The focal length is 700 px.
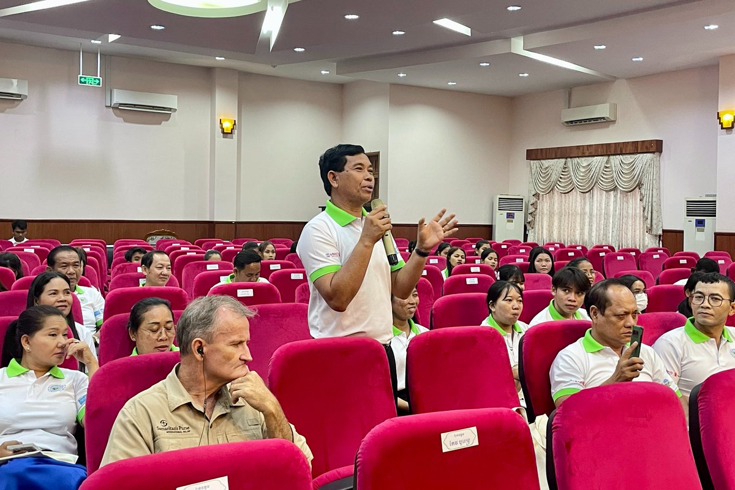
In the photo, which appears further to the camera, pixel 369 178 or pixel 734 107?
pixel 734 107

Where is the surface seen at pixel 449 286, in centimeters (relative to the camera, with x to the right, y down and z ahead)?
(67, 34, 566)

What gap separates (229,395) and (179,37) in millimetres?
9593

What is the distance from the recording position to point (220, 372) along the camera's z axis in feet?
6.45

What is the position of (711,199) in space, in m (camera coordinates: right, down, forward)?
(6.29, -0.82, 12.72)

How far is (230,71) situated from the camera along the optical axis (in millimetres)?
14914

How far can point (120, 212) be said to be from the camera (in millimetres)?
14273

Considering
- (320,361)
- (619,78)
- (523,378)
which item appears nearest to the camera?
(320,361)

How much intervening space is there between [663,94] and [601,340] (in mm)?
12130

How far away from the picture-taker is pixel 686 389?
350 centimetres

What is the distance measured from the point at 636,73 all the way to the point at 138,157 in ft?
33.5

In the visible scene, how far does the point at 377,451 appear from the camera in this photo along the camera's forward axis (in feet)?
5.24

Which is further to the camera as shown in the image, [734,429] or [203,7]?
[203,7]

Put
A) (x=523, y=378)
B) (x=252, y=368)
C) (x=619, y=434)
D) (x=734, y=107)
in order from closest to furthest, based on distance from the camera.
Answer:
1. (x=619, y=434)
2. (x=523, y=378)
3. (x=252, y=368)
4. (x=734, y=107)

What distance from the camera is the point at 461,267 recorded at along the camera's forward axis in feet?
21.7

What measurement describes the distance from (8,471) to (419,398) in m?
1.53

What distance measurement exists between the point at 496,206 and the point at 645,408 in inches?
576

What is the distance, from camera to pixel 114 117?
14.1 m

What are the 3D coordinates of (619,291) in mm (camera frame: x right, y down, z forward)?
(1109, 206, 3059)

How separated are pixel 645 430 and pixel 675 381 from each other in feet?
5.41

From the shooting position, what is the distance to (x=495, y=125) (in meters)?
16.6

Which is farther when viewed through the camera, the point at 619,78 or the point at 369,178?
the point at 619,78

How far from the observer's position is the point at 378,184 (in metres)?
15.3
